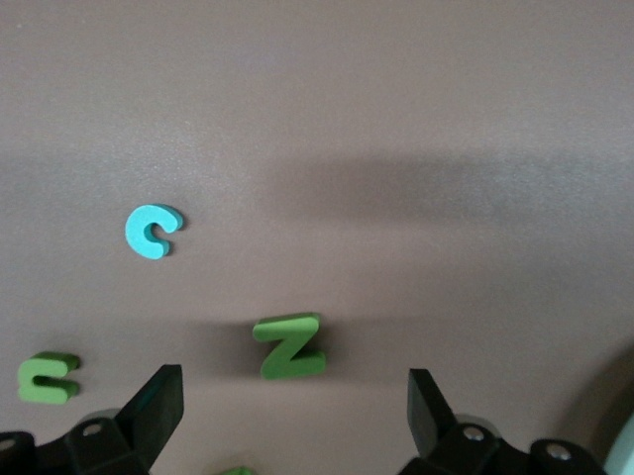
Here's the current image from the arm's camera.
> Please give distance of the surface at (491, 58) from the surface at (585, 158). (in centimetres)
6.5 centimetres
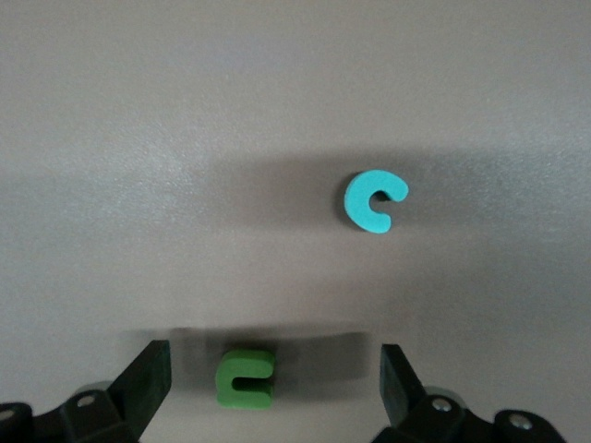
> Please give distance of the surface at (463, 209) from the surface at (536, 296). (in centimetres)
5.1 centimetres
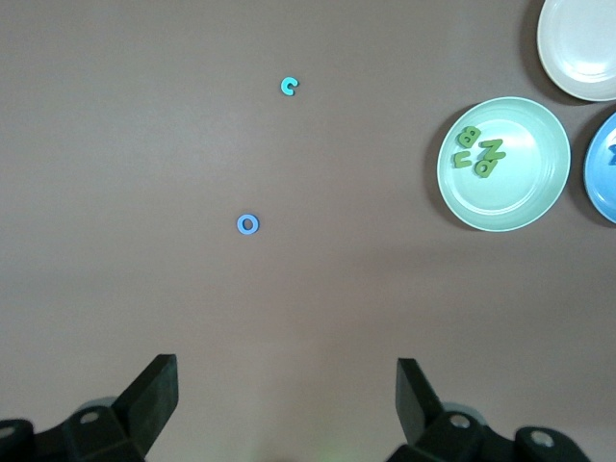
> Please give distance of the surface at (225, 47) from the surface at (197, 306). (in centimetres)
40.8 centimetres
